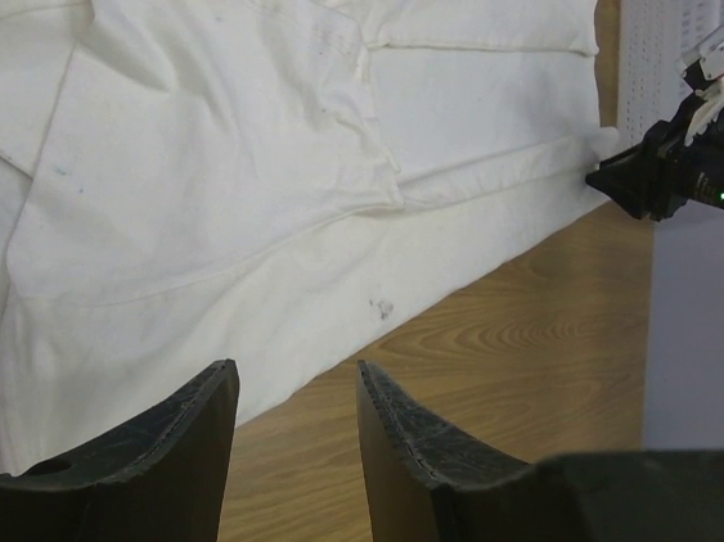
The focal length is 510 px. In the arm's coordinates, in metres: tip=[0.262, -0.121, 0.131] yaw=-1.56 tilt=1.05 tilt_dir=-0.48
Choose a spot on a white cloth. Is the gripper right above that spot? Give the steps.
White cloth: at (259, 189)
Where the gripper would land: (152, 348)
Error right in the picture ≈ 0.060 m
Error up in the picture ≈ 0.082 m
Picture right, in the arm's axes = (cos(yaw), sin(yaw)) = (cos(-1.56), sin(-1.56)) = (0.011, -1.000)
Picture up, in the arm's axes = (-sin(yaw), cos(yaw)) = (1.000, 0.011)
Move = error right × picture right + error up × picture up = 0.060 × (0.011, -1.000) + 0.082 × (1.000, 0.011) = (0.083, -0.059) m
Goal = tip + move = (0.262, -0.121) + (0.083, -0.059) = (0.345, -0.180) m
Distance to move = √(0.083² + (-0.059)²) = 0.102 m
Lined up (within 0.02 m)? 0.102 ≥ 0.02, so no
